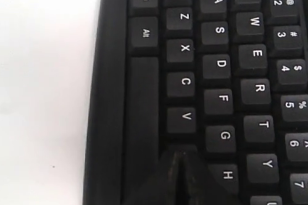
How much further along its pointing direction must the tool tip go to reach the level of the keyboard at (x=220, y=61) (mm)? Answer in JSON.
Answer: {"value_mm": 56}
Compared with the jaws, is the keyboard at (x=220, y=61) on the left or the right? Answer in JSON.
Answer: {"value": "right"}
